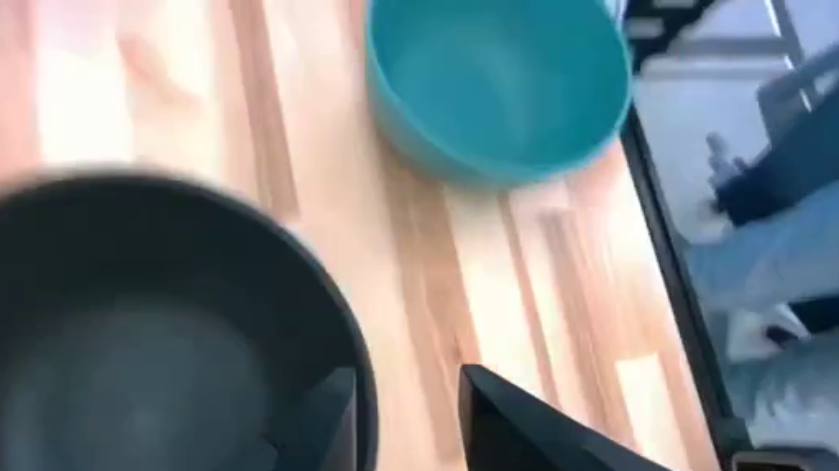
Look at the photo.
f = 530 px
What two moves in the plane at right angles to the fingers would put the TCP in line with the light blue bowl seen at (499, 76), in cm?
7.9 centimetres right, 7.3 centimetres up

What advance is still needed to bring the fingertips level with the light blue bowl, in cm?
Approx. 26.7 centimetres

